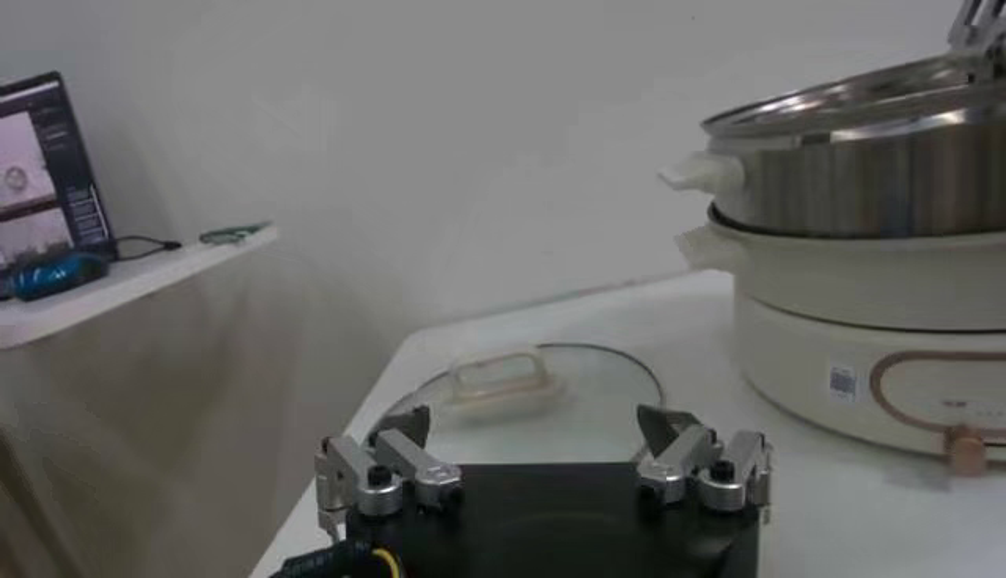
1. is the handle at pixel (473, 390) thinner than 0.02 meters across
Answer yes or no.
No
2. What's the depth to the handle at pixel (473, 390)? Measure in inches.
Depth: 18.5 inches.
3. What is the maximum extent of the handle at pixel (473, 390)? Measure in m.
That's around 0.085 meters.
